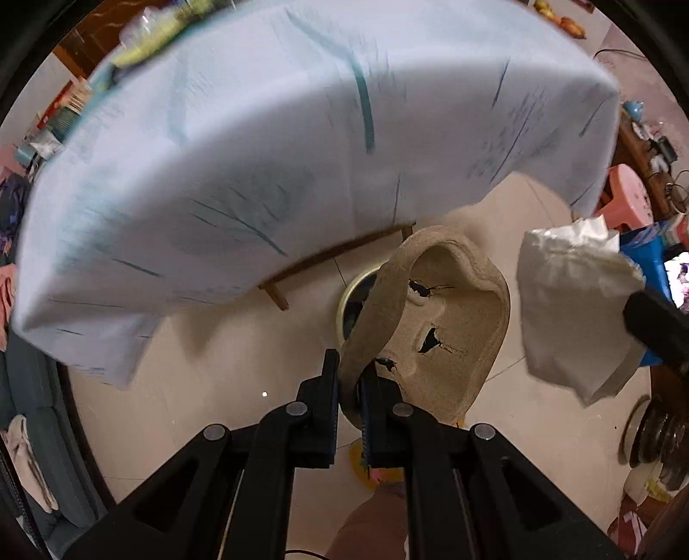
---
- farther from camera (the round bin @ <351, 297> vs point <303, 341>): point <303, 341>
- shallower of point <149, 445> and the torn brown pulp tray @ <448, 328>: the torn brown pulp tray @ <448, 328>
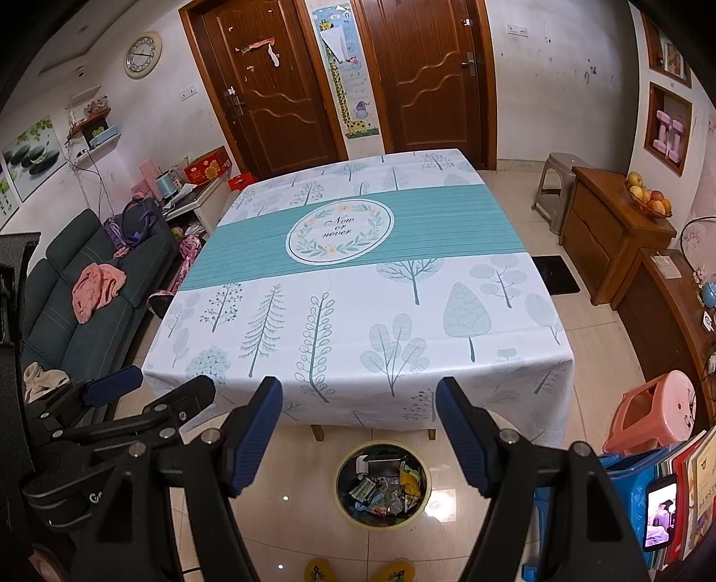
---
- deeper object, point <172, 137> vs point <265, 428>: point <172, 137>
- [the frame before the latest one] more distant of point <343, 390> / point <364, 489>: point <364, 489>
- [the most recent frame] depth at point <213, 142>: 68 inches
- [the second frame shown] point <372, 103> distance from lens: 61 inches
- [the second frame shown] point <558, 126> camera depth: 56 inches
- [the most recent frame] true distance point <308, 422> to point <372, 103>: 78 inches
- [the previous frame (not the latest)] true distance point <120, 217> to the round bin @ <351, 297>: 17 inches
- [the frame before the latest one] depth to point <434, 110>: 4 inches
